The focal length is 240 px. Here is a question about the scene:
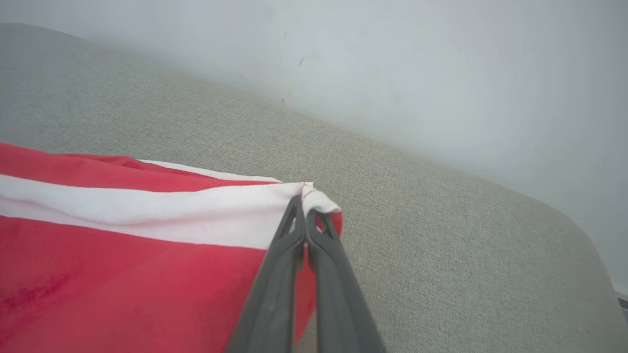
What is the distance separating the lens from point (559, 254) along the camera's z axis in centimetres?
26.5

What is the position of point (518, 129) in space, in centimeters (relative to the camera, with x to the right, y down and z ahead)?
(32.9, -10.5, 37.1)

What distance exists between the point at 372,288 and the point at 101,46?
0.523 m

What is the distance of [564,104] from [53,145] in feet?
2.081

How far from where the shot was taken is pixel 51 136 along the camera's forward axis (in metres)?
0.231

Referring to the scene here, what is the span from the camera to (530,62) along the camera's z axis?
0.304 m

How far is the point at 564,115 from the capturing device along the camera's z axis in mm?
333

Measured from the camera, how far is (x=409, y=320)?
0.190 metres

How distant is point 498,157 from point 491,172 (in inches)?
1.38

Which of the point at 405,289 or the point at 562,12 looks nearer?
the point at 405,289

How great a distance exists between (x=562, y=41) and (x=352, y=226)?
1.169 feet

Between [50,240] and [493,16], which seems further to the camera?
[493,16]

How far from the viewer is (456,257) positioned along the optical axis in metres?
0.231

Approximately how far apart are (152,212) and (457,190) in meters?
0.323

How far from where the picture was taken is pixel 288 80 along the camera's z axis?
444 millimetres

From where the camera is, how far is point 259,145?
0.909 ft

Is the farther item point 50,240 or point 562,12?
point 562,12

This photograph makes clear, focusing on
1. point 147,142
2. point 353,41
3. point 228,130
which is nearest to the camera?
point 147,142

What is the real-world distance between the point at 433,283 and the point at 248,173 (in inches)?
8.10

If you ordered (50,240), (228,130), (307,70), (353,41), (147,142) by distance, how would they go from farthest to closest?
1. (307,70)
2. (353,41)
3. (228,130)
4. (147,142)
5. (50,240)

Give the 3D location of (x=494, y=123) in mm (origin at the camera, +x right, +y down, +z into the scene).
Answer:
(293, -115, 379)

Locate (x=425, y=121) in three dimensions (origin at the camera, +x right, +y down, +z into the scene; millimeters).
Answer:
(195, -129, 417)

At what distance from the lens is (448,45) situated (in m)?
0.325
